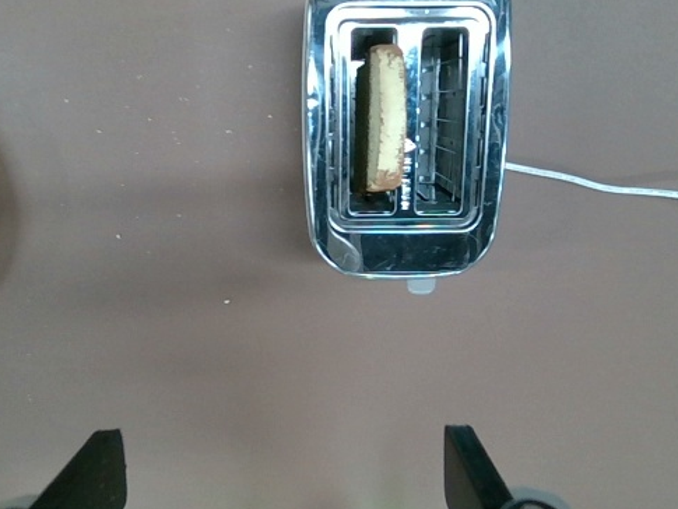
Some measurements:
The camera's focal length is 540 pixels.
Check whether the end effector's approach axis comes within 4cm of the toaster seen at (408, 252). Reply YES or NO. NO.
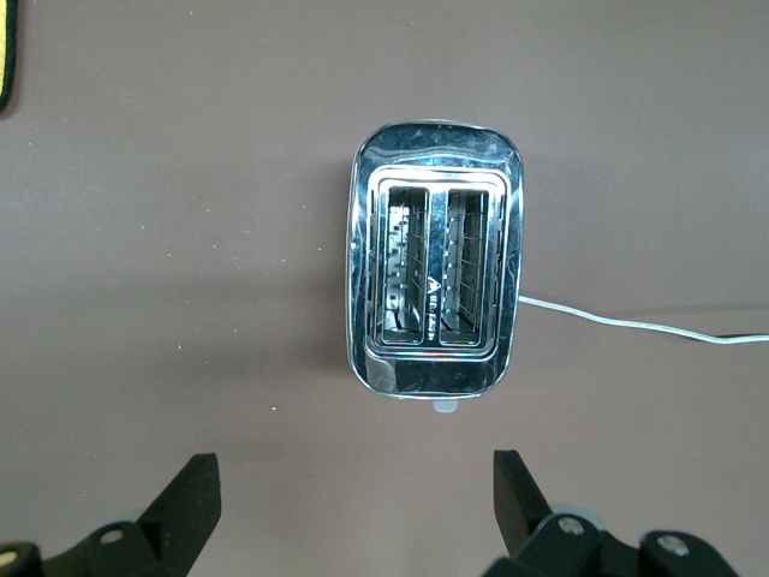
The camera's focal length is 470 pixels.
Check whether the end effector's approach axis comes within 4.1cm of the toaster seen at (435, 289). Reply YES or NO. NO.
